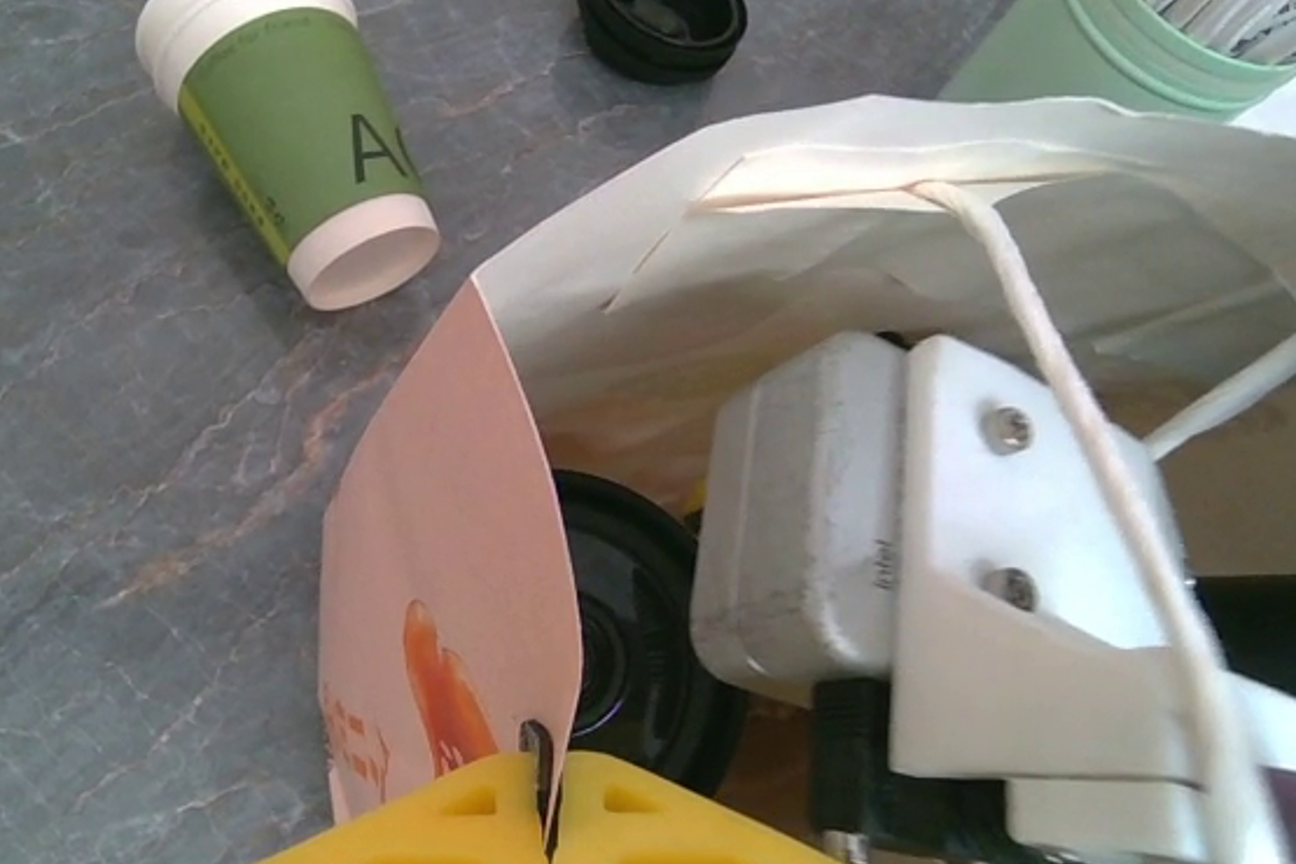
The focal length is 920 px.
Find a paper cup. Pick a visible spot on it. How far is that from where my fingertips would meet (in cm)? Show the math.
Where the fingertips would meet: at (549, 802), depth ≈ 9.4 cm
Paper cup: at (251, 50), depth ≈ 34.6 cm
Ahead = object depth - fingertip depth = 34.6 - 9.4 = 25.2 cm
Right of the fingertips ≈ -11.0 cm
Down from the fingertips ≈ -19.1 cm
Straight-line distance = √(ahead² + right² + down²) = √(25.2² + (-11.0)² + (-19.1)²) = 33.5 cm
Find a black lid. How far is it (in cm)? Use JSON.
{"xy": [659, 10], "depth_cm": 49.2}
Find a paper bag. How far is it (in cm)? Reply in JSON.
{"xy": [774, 232], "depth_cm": 13.3}
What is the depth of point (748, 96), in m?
0.501
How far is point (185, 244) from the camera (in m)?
0.394
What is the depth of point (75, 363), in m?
0.364
